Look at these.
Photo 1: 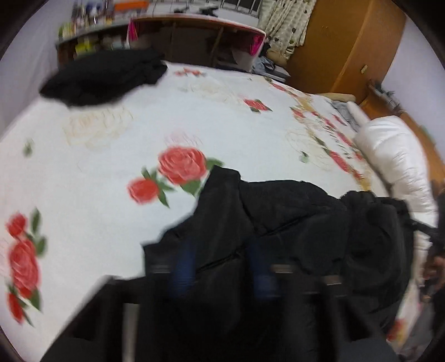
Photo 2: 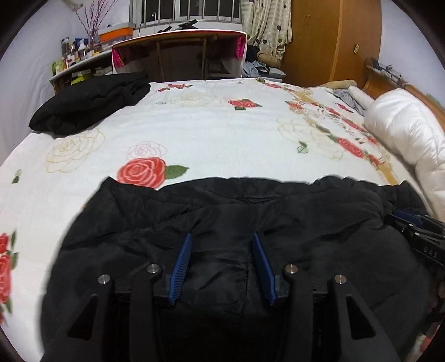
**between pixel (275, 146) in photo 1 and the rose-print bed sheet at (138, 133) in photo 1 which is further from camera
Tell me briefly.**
Pixel (275, 146) in photo 1 is further away.

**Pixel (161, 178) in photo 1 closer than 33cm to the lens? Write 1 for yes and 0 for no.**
1

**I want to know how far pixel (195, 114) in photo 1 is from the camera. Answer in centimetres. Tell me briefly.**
Its depth is about 39.4cm.

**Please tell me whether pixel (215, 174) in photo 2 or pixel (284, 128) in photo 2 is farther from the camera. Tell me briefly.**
Probably pixel (284, 128) in photo 2.

